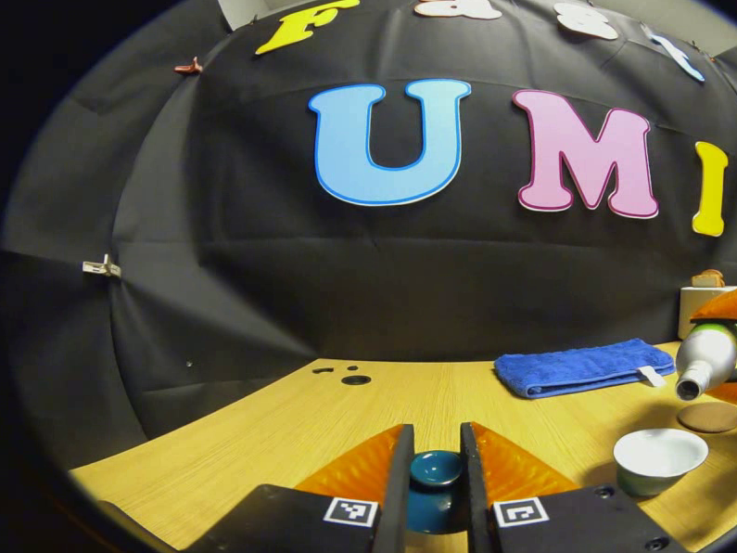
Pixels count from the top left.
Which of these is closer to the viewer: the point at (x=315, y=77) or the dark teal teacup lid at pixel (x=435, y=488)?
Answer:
It's the dark teal teacup lid at pixel (x=435, y=488).
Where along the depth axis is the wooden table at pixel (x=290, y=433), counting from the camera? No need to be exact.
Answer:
31 centimetres from the camera.
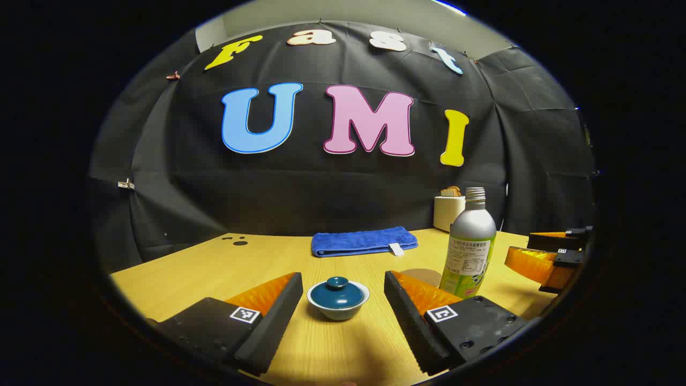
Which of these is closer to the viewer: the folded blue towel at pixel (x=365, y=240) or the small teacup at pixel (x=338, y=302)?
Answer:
It's the small teacup.
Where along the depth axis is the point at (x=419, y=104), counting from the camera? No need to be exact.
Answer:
59 centimetres from the camera.
